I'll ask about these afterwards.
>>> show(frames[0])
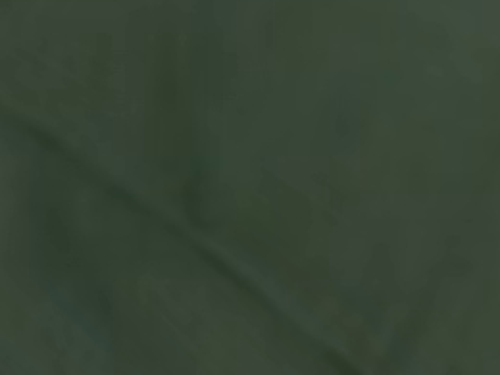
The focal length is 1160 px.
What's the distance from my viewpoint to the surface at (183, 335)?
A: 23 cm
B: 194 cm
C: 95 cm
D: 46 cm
A: 23 cm
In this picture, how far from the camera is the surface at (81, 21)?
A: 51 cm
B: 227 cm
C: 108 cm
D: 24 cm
D: 24 cm
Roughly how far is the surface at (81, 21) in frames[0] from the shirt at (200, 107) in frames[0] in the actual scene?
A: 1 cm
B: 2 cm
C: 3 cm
C: 3 cm
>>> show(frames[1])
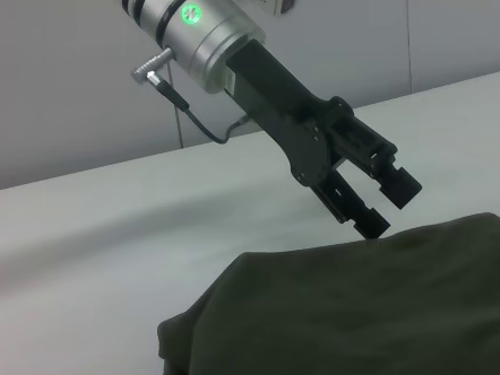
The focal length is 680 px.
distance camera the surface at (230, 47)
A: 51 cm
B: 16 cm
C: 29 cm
A: 51 cm
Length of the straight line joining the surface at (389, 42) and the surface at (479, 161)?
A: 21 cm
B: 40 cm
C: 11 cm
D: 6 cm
B: 40 cm
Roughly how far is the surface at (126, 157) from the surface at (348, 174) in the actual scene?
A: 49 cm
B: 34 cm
B: 34 cm
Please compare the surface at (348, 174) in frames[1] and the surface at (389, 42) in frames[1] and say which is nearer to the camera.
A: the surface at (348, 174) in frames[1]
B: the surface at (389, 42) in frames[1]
A: the surface at (348, 174) in frames[1]
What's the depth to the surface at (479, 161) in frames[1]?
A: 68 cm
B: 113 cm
A: 68 cm
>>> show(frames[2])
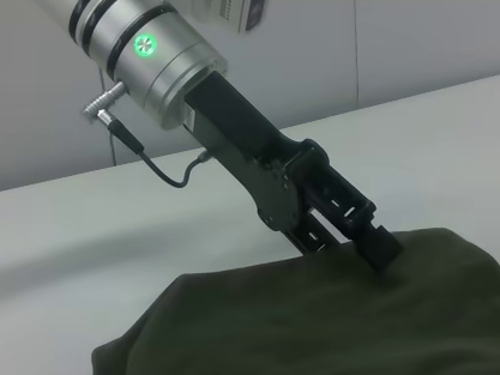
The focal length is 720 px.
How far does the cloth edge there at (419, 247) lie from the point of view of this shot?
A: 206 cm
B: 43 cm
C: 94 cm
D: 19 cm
B: 43 cm
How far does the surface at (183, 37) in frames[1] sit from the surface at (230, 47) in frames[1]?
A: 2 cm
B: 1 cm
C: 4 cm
C: 4 cm
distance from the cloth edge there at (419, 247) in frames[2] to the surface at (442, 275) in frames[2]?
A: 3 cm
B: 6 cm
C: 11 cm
A: 3 cm
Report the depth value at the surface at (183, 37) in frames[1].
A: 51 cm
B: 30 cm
A: 51 cm
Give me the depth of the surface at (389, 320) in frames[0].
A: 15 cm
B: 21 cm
B: 21 cm
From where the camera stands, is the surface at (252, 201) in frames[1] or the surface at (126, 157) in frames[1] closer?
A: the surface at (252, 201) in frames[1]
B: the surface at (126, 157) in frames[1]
A: the surface at (252, 201) in frames[1]
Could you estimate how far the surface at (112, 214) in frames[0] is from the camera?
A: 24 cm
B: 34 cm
A: 24 cm
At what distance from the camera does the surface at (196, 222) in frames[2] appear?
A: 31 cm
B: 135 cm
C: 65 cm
C: 65 cm
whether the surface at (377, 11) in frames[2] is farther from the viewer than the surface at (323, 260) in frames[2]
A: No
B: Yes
B: Yes
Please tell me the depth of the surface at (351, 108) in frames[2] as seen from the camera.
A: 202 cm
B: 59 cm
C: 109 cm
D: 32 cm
C: 109 cm
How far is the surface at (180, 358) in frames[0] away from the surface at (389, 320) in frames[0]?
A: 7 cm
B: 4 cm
B: 4 cm
